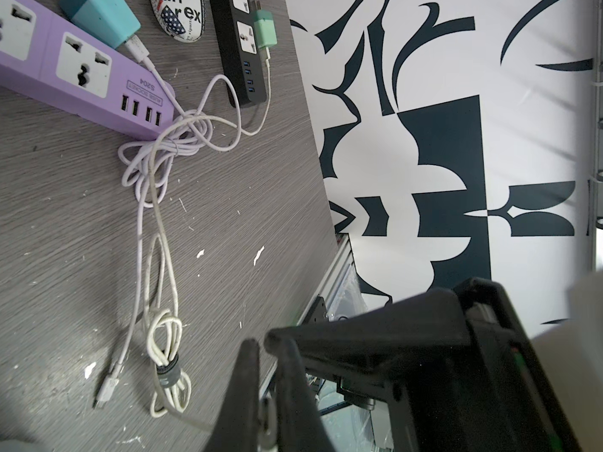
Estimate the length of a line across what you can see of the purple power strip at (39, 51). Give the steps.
Physical size ≈ 5.5 cm
Opposite edges: (16, 91), (60, 17)
Size in the image = √((60 − 16)² + (91 − 17)²) = 86 px
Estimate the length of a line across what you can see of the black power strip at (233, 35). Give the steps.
Physical size ≈ 5.2 cm
Opposite edges: (217, 39), (254, 31)
Size in the image = √((254 − 217)² + (39 − 31)²) = 38 px
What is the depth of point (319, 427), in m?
0.061
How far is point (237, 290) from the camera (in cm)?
37.3
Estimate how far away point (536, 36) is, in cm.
45.0
